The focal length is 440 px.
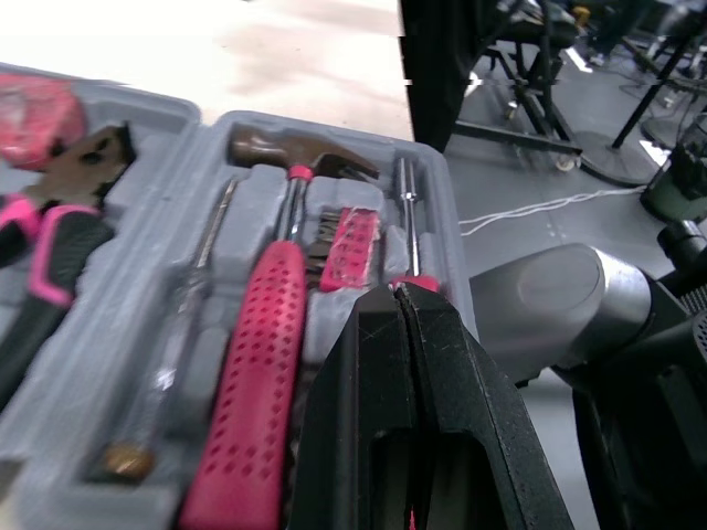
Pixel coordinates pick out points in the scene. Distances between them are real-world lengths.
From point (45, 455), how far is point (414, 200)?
176 millimetres

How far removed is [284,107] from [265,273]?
0.155 meters

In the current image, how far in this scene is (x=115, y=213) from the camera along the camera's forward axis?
17.1 centimetres

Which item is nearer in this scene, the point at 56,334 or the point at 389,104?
the point at 56,334

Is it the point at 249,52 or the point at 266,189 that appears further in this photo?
the point at 249,52

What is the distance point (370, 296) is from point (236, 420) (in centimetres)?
6.6

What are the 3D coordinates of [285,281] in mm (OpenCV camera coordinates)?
(-25, 6, 161)

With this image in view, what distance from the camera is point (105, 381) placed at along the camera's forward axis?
126 mm

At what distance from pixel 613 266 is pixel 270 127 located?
0.241 m

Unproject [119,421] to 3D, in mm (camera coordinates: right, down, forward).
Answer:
(-66, 45, 122)

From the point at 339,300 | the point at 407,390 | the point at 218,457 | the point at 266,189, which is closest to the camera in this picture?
the point at 407,390

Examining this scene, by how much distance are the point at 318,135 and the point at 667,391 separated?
0.218 m

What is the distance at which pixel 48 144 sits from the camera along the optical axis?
0.601 feet

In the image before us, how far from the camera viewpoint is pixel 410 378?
63mm

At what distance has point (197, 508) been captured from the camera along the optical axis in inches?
4.26

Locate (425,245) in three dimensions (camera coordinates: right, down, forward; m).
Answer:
(0.033, -0.008, 0.201)

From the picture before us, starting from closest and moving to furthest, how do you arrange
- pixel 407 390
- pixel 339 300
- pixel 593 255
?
pixel 407 390
pixel 339 300
pixel 593 255

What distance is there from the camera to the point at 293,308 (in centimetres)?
15.3

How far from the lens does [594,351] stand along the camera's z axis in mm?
287

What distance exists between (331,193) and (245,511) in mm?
137

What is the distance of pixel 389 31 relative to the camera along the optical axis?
42.1 centimetres

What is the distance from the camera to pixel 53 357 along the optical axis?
12.8 cm
